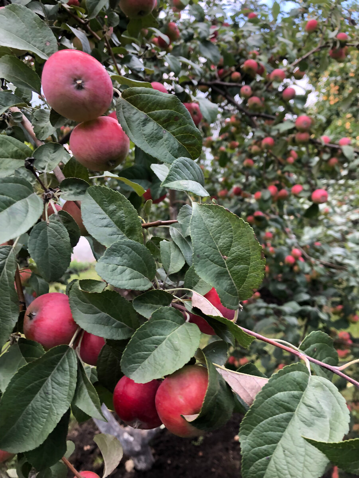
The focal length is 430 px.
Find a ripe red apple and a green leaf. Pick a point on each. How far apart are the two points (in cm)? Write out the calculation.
Ripe red apple: pixel (182, 398), depth: about 32.4 cm
Green leaf: pixel (225, 253), depth: about 33.6 cm
Gap across the image: about 11.4 cm
Depth gap = 33.6 - 32.4 = 1.2 cm
Distance = sqrt(gap across the image^2 + depth gap^2) = sqrt(11.4^2 + 1.2^2) = 11.5 cm
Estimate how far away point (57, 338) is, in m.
0.38
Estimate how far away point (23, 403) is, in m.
0.32
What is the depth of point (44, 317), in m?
0.37
